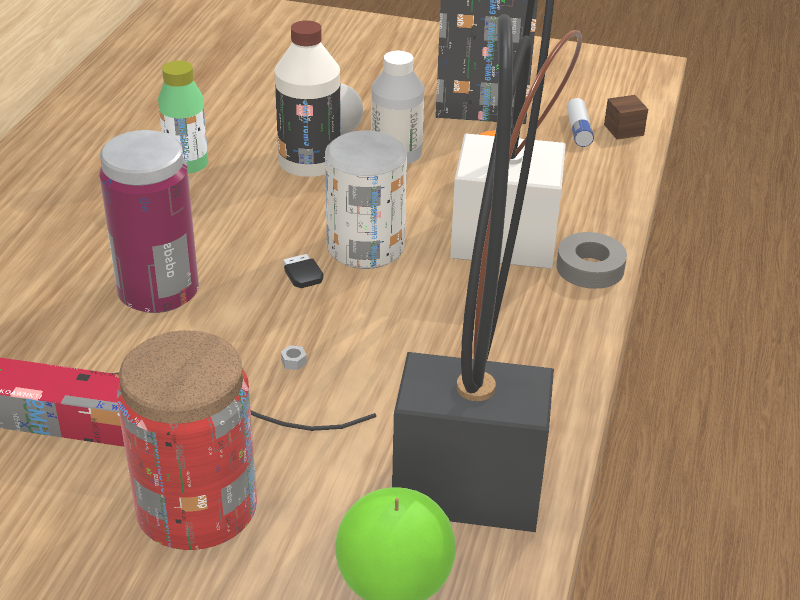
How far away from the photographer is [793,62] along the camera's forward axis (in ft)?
10.549

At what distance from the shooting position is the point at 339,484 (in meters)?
0.954

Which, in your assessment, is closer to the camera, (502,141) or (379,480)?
(502,141)

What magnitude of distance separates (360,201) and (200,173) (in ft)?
0.813

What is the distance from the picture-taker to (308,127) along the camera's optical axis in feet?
4.121

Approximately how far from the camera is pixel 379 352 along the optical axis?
1.076 metres

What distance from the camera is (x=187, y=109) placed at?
4.092ft

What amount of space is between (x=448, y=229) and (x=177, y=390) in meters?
0.460

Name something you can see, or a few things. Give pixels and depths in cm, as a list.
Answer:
- bottle (306, 101): 123.8 cm
- nut (293, 357): 106.8 cm

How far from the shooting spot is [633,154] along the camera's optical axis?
1.340 metres

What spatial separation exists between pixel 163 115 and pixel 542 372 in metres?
0.548

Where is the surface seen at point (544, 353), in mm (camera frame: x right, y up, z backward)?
(125, -46, -1079)

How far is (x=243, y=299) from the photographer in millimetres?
1130

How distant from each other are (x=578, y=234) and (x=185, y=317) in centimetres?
37.6

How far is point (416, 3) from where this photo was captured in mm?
3444

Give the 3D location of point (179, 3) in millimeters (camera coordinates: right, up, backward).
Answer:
(-283, 381, -1608)

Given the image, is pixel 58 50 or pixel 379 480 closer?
pixel 379 480

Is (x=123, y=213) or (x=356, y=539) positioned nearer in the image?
(x=356, y=539)
